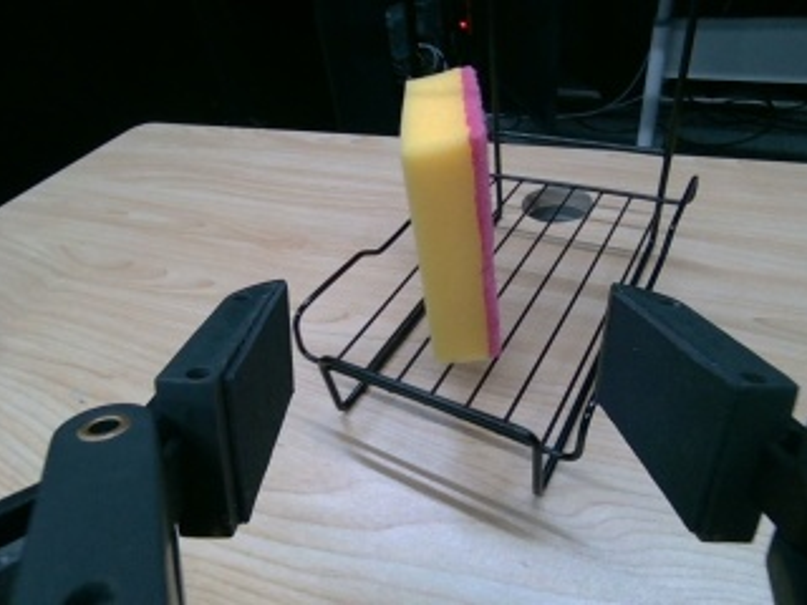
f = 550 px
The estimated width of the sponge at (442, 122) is 3 centimetres.
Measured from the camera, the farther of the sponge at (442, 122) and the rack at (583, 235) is the rack.
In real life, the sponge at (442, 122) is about 12 centimetres long.
